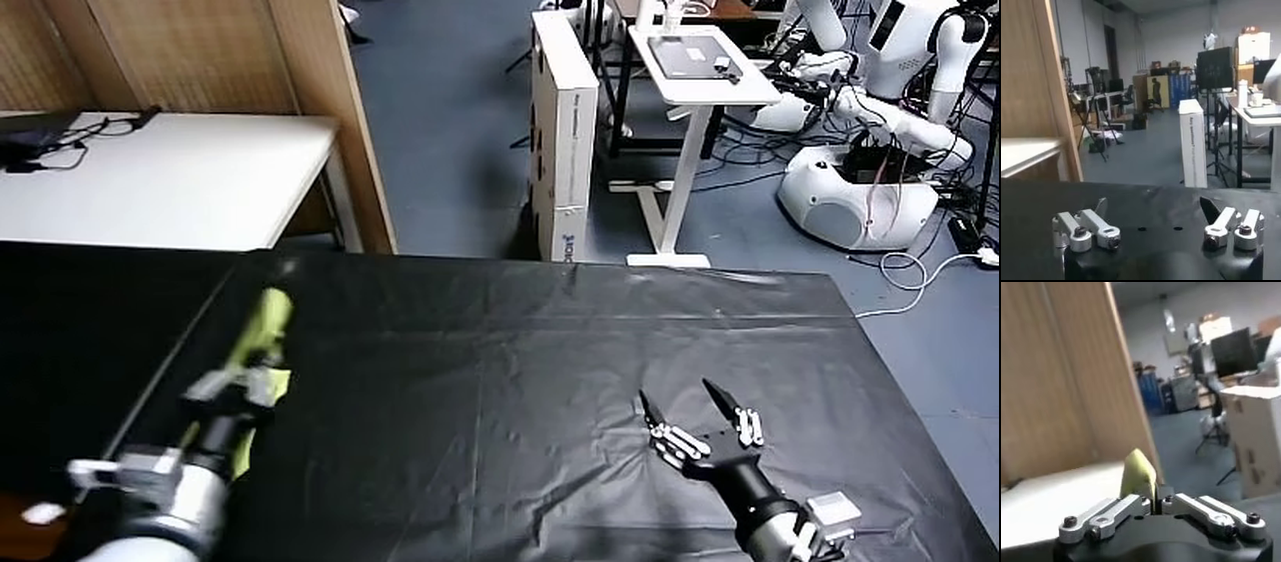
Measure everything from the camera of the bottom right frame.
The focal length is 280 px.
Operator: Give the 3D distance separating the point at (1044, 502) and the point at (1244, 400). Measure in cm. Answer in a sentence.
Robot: Between the point at (1044, 502) and the point at (1244, 400), the distance is 107.3 cm.
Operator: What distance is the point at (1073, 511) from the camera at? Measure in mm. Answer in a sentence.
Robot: The depth of the point at (1073, 511) is 832 mm.
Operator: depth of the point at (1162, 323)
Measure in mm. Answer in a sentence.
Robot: The camera sees the point at (1162, 323) at a depth of 6510 mm.
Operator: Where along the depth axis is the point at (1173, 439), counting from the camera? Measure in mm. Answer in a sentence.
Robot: In camera coordinates, the point at (1173, 439) has a depth of 4277 mm.
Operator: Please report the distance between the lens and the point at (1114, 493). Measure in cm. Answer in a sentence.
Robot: The z-distance from the camera to the point at (1114, 493) is 90.3 cm.
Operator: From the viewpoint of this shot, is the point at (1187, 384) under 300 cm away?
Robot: Nope
